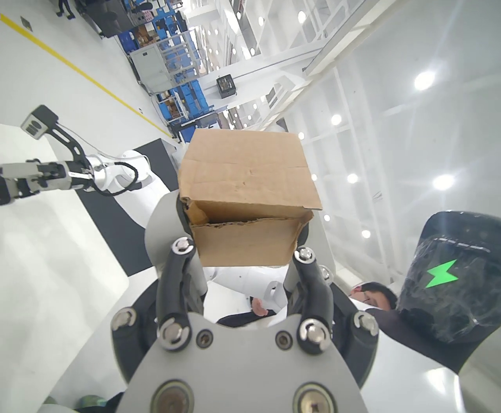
need width of the cardboard at pixel <247, 191>
Round it. Don't use digits.

Eight centimetres

What's the depth of the cardboard at pixel <247, 191> in this frame? Round it. Don't use digits.

Ten centimetres

